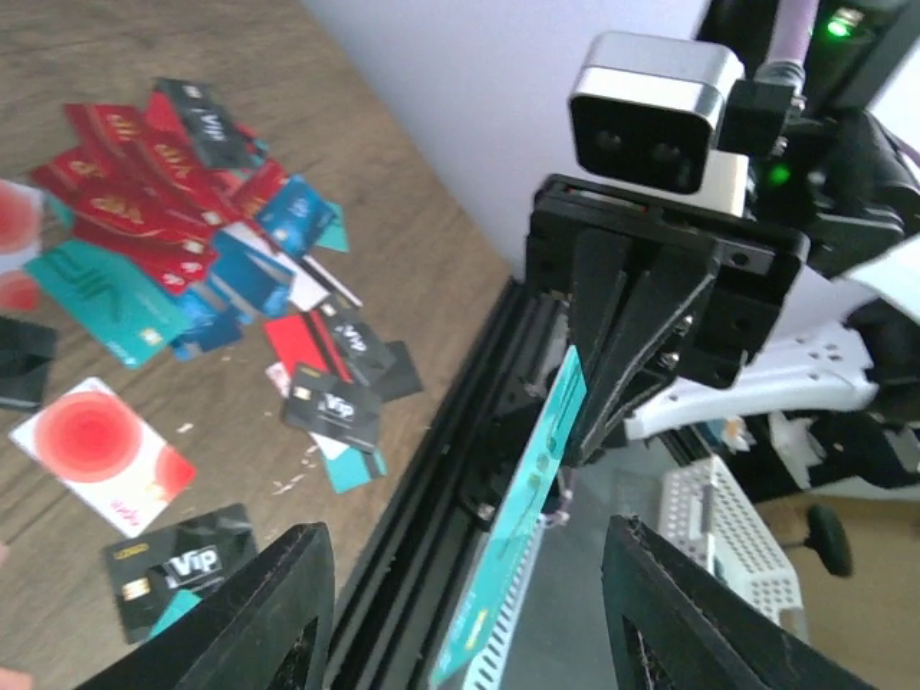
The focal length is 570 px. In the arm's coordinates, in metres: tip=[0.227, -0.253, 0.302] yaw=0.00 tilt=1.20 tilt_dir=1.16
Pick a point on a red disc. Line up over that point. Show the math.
Red disc: at (88, 434)
Spot straight below the gripper: (36, 667)
Gap right in the image ≈ -0.017 m (as if seen from straight overhead; perspective puts the point's pixel right of the landing spot)
Gap up in the image ≈ 0.116 m
Image right, in the arm's axes = (cos(yaw), sin(yaw)) = (cos(0.00), sin(0.00)) = (1.000, 0.000)
Image up, in the arm's axes = (-sin(yaw), cos(yaw)) = (0.000, 1.000)
Move = gap right · image right + gap up · image up = -0.017 · (1.000, 0.000) + 0.116 · (0.000, 1.000) = (-0.017, 0.116) m
Goal = tip + move = (0.227, -0.253) + (-0.017, 0.116) = (0.210, -0.137) m
Length of the move = √((-0.017)² + 0.116²) = 0.117 m
Lined up already (within 0.02 m)? 0.117 ≥ 0.02, so no
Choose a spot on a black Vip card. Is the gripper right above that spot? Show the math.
Black Vip card: at (327, 406)
Spot straight below the gripper: (36, 667)
Gap right in the image ≈ 0.135 m
Gap up in the image ≈ 0.191 m
Image right, in the arm's axes = (cos(yaw), sin(yaw)) = (cos(0.00), sin(0.00)) = (1.000, 0.000)
Image up, in the arm's axes = (-sin(yaw), cos(yaw)) = (0.000, 1.000)
Move = gap right · image right + gap up · image up = 0.135 · (1.000, 0.000) + 0.191 · (0.000, 1.000) = (0.135, 0.191) m
Goal = tip + move = (0.227, -0.253) + (0.135, 0.191) = (0.362, -0.062) m
Length of the move = √(0.135² + 0.191²) = 0.234 m
Lined up (within 0.02 m)? 0.234 ≥ 0.02, so no
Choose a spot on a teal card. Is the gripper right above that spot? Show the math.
Teal card: at (101, 288)
Spot straight below the gripper: (36, 667)
Gap right in the image ≈ -0.041 m (as if seen from straight overhead; perspective puts the point's pixel right of the landing spot)
Gap up in the image ≈ 0.210 m
Image right, in the arm's axes = (cos(yaw), sin(yaw)) = (cos(0.00), sin(0.00)) = (1.000, 0.000)
Image up, in the arm's axes = (-sin(yaw), cos(yaw)) = (0.000, 1.000)
Move = gap right · image right + gap up · image up = -0.041 · (1.000, 0.000) + 0.210 · (0.000, 1.000) = (-0.041, 0.210) m
Goal = tip + move = (0.227, -0.253) + (-0.041, 0.210) = (0.186, -0.043) m
Length of the move = √((-0.041)² + 0.210²) = 0.214 m
Lined up (within 0.02 m)? 0.214 ≥ 0.02, so no
